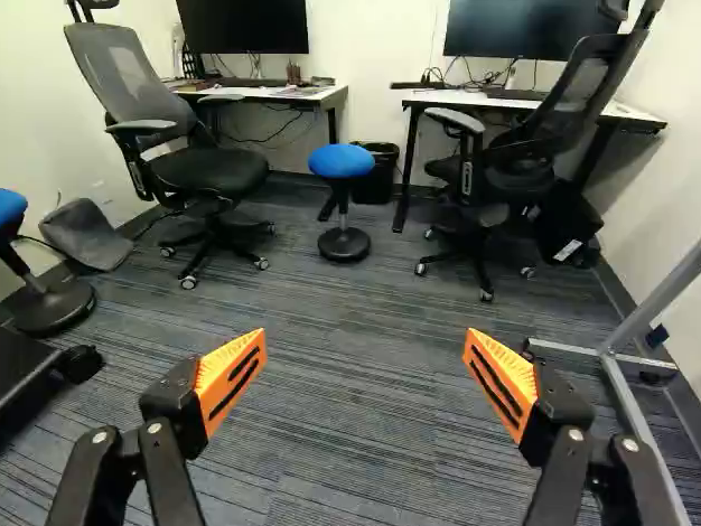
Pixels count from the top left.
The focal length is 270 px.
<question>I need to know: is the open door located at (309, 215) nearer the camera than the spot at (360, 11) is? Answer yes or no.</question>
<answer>not in the image</answer>
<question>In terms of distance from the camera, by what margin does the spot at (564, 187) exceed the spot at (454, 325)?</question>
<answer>1.6 ft</answer>
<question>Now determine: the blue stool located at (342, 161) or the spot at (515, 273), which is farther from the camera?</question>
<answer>the spot at (515, 273)</answer>
